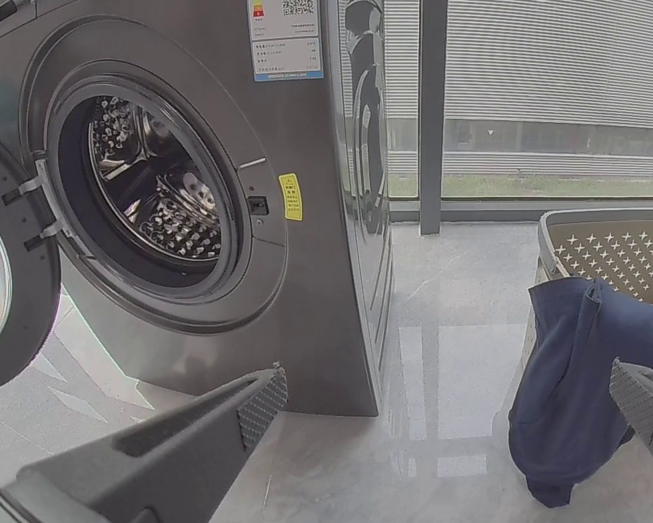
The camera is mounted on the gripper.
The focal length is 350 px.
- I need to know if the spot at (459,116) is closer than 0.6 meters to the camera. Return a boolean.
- false
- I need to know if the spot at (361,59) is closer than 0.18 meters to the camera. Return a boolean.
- false
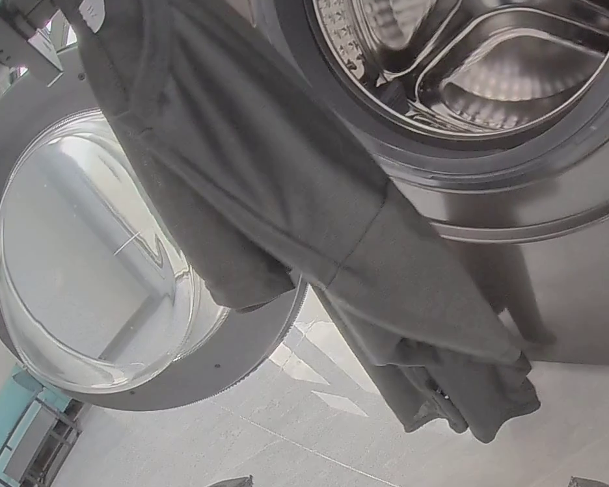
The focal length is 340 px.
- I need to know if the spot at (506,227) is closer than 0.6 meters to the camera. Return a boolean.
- true
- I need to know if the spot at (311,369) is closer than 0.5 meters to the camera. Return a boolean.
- false
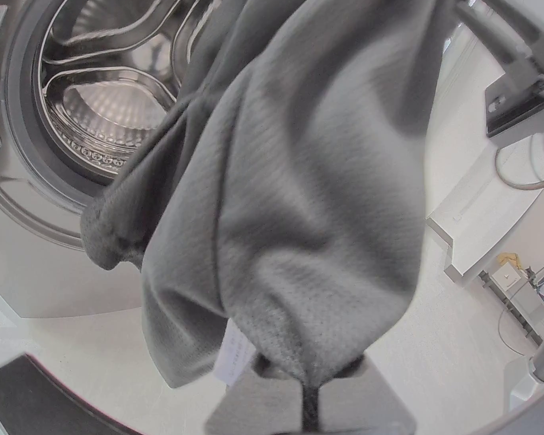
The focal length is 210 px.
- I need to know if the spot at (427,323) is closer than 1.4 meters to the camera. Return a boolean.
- true
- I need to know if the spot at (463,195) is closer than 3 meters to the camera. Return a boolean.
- true
